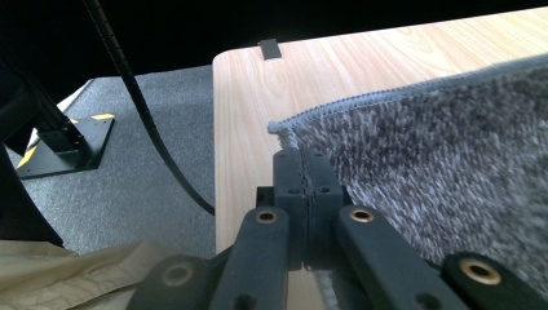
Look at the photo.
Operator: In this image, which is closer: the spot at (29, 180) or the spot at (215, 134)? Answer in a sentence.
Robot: The spot at (215, 134) is nearer the lens.
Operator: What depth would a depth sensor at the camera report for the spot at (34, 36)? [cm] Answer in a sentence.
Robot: The depth is 103.0 cm.
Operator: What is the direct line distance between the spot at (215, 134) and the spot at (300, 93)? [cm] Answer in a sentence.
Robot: I'd say 9.7 cm.
